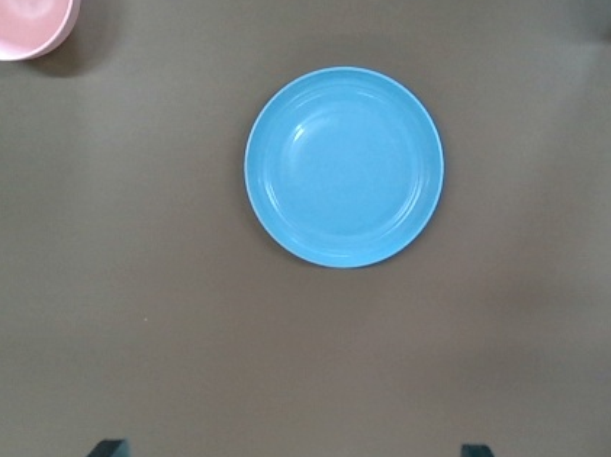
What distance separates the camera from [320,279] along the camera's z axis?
60.3 cm

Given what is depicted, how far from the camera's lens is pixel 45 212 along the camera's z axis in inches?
24.11

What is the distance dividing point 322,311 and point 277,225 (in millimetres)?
106

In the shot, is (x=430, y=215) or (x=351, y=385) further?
(x=351, y=385)

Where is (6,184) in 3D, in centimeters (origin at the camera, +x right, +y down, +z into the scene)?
(-31.5, -4.5, 61.2)

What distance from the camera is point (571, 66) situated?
1.839 ft

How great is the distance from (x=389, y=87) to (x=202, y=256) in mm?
262

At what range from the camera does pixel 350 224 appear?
1.927 feet

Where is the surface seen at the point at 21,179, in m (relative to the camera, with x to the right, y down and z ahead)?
(-0.299, -0.051, 0.610)

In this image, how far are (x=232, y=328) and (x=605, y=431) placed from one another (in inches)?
17.12

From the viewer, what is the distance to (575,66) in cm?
56.0

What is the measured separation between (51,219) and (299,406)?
13.24 inches

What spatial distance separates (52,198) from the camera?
0.610 metres

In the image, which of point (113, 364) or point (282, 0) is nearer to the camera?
point (282, 0)

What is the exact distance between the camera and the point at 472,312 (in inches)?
23.48

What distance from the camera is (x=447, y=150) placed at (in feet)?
1.899

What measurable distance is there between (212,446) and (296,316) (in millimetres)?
181

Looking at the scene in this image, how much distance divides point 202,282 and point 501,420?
1.200 ft

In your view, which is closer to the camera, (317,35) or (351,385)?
(317,35)

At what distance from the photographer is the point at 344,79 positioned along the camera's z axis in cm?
56.5

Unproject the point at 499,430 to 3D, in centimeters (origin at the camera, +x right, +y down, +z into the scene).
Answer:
(21.9, 22.8, 61.0)
